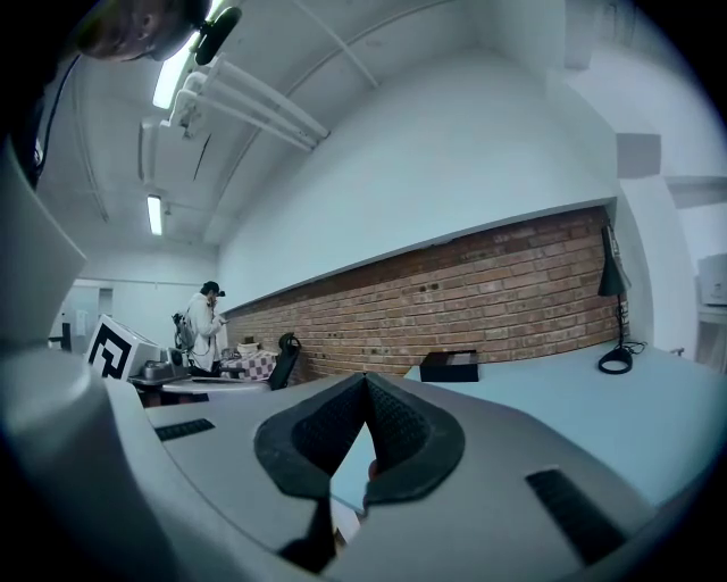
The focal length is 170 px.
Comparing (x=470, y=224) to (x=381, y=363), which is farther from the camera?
(x=381, y=363)

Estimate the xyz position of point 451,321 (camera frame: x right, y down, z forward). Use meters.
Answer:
(0.458, 0.168, 0.858)

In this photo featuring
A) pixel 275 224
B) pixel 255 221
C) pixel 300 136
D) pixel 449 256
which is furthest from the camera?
pixel 255 221

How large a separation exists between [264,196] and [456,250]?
2450 millimetres

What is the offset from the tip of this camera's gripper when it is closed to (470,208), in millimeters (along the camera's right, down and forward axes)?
(502, -436, 589)

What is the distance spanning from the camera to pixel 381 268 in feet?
3.634

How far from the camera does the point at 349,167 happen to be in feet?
3.717

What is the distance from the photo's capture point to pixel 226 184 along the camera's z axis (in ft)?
6.210

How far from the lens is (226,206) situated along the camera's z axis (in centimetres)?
234.4

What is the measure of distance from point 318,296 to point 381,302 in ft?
1.988

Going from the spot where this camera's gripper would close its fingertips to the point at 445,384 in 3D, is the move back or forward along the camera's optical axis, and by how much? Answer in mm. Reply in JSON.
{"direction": "forward", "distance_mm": 535}

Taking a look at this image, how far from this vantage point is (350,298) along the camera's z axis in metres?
1.245

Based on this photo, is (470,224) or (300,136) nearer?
(470,224)

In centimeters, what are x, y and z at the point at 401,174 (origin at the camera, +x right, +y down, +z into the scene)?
(21.2, -68.4, 89.9)

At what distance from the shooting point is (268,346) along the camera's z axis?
198.2 cm

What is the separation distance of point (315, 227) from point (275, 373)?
50.25 inches

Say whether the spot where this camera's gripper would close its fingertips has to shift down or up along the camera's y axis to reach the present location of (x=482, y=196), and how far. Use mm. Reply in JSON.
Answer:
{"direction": "up", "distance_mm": 495}

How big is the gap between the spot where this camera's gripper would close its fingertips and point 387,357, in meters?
1.035

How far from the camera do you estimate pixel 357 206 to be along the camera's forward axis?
1.074 m

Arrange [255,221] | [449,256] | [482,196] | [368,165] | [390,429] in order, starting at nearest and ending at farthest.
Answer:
[390,429], [482,196], [449,256], [368,165], [255,221]

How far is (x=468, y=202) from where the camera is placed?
2.298 feet

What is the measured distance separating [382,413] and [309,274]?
4.359ft

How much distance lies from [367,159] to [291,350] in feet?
5.076

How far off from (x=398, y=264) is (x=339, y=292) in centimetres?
51.4

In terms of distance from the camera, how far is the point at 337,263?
1.144m

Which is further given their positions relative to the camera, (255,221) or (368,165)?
(255,221)

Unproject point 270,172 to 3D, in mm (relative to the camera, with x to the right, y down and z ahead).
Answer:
(-1320, -1638, 1946)
